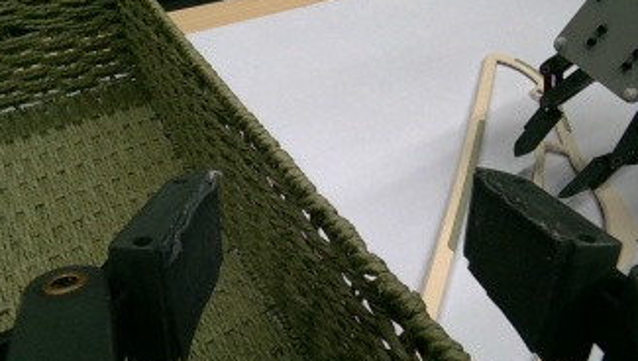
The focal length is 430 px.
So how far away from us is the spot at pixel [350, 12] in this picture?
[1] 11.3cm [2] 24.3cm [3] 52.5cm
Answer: 3
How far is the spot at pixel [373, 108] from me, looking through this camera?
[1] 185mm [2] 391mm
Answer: 2
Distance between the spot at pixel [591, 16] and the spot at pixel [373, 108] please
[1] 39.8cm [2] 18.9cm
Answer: 2
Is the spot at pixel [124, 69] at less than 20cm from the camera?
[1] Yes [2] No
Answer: 2
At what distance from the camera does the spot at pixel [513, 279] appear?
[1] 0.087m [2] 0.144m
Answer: 1
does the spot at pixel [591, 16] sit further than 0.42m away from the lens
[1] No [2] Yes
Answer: 1
